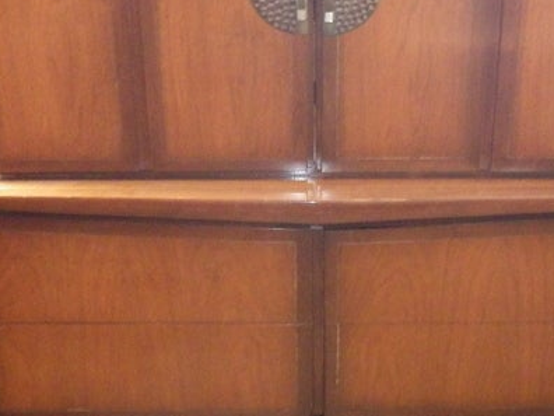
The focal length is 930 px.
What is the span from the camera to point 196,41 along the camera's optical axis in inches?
63.5

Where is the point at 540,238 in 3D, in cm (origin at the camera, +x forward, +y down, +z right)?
(171, 6, 49)

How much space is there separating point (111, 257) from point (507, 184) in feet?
2.45

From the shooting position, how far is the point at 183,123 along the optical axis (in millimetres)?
1689

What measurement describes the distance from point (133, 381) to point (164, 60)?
0.65 meters

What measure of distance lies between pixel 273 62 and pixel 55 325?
670 mm

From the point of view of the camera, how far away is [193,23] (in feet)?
5.25

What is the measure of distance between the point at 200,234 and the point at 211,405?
39 centimetres

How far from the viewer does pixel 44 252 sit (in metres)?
1.76

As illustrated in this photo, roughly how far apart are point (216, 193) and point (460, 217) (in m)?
0.45

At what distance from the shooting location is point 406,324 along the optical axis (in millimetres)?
1801

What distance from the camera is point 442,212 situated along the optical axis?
165 centimetres

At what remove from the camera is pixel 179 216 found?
5.55ft

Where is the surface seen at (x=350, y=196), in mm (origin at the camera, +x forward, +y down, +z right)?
(1657, -20, 131)

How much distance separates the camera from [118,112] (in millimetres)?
1680

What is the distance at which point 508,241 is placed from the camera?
1.71 meters

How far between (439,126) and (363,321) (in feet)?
1.33

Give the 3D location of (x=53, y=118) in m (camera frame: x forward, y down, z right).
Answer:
(1.69, -0.16, -0.40)
